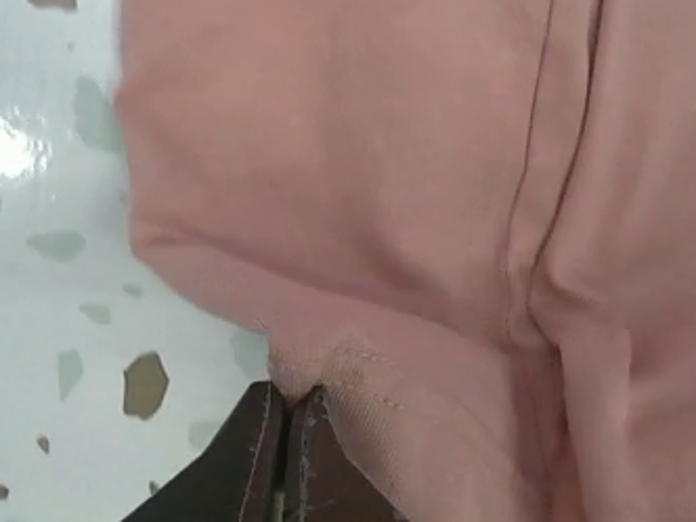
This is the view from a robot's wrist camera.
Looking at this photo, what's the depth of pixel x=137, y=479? I'd estimate 232 mm.
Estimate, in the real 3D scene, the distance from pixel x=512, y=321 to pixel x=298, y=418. Best guess: 120 mm.
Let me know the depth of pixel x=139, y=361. It's 220 mm away.
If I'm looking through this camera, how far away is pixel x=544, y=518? I'd estimate 213 mm.
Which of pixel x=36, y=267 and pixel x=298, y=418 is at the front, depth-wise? Pixel x=298, y=418 is closer.
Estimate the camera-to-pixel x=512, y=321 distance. The depth is 230 mm.
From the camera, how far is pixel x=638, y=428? That's 211 mm.
